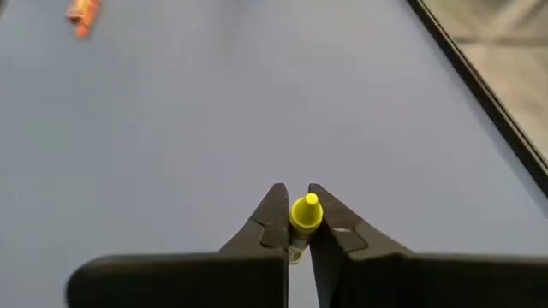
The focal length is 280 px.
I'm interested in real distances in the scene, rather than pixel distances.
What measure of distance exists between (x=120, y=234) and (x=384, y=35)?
21.18 inches

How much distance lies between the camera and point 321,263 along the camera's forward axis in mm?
82

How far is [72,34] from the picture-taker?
0.383 metres

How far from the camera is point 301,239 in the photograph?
85 mm

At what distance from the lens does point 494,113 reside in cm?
45.3

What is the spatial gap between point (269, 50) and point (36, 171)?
0.338m

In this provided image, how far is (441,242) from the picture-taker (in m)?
0.322

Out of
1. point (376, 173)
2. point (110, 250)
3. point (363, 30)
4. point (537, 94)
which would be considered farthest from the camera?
point (537, 94)

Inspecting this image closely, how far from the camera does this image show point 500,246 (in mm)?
333

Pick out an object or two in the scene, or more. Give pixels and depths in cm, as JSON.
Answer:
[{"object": "yellow crayon", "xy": [305, 212], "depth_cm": 7.8}]

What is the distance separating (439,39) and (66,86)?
0.633 metres

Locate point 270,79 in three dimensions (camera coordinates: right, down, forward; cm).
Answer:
(-0.4, -10.7, 40.9)

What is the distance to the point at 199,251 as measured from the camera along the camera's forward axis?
0.885ft

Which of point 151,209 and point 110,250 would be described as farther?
point 151,209

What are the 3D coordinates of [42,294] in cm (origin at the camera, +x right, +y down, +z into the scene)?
(-19.2, 11.9, 22.9)

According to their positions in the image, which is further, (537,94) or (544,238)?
(537,94)

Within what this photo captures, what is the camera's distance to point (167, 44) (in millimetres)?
407

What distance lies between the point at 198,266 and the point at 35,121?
14.88 inches
